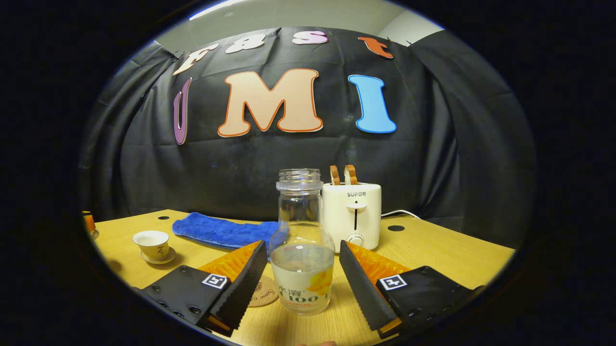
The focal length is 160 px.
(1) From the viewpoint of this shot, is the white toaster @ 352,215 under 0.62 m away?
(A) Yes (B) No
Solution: (A)
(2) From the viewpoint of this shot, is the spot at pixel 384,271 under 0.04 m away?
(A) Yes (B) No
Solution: (B)
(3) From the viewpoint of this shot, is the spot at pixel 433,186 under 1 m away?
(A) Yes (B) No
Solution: (A)
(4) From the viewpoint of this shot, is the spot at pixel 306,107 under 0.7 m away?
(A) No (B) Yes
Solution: (B)
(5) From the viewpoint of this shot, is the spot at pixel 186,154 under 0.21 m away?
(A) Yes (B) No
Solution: (B)
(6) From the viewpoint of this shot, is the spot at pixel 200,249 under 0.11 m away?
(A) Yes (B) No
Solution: (B)
